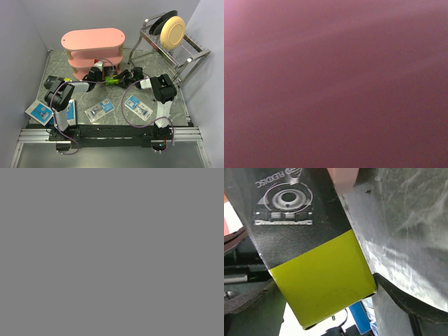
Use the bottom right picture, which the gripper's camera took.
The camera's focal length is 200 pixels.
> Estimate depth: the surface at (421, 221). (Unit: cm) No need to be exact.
10 centimetres.
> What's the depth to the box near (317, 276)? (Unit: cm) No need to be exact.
12 centimetres.
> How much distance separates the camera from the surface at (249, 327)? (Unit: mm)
84 millimetres.
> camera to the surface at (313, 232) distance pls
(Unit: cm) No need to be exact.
11 centimetres.
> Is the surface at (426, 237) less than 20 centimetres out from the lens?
Yes.
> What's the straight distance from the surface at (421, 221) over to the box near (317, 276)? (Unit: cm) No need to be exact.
6 centimetres.
